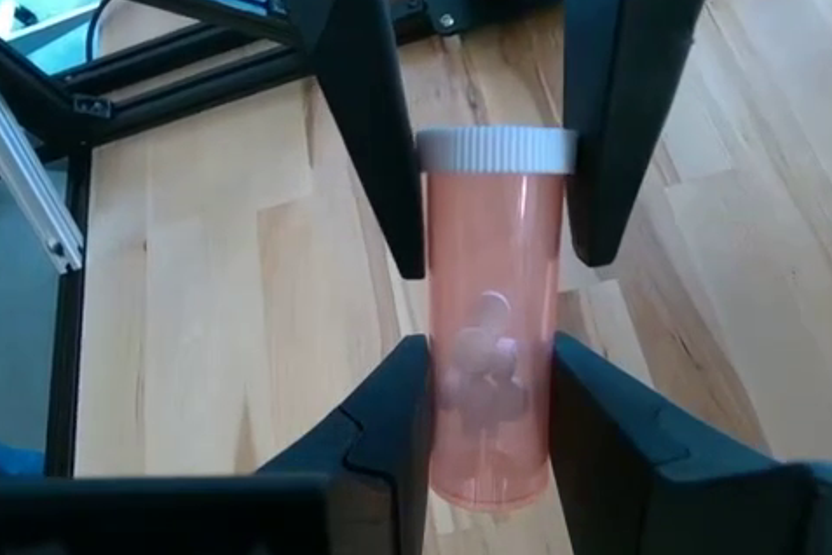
the pink translucent medicine bottle located at (491, 330) width (real) = 2.1 cm.
length (the pink translucent medicine bottle located at (491, 330)) = 6.2 cm.
the pink translucent medicine bottle located at (491, 330) depth (from camera) = 9.0 cm.
